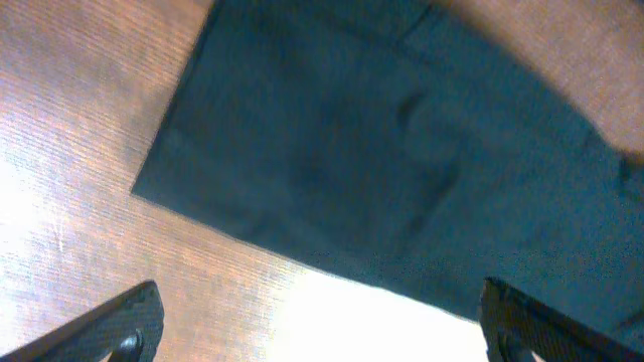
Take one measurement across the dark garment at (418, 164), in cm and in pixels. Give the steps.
Real span ~ 13.7 cm
Endpoints: (373, 284), (470, 32)
Span in pixels = sqrt((470 - 373)**2 + (284 - 32)**2) = 270 px
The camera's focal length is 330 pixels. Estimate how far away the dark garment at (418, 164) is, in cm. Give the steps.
Distance from the camera = focal length * real span / span in pixels = 330 * 13.7 / 270 = 16.7 cm
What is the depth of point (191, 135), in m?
0.139
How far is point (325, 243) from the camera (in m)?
0.168
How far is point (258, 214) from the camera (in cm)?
15.6
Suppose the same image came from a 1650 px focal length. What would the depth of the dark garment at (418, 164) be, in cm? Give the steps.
Distance from the camera = focal length * real span / span in pixels = 1650 * 13.7 / 270 = 83.7 cm
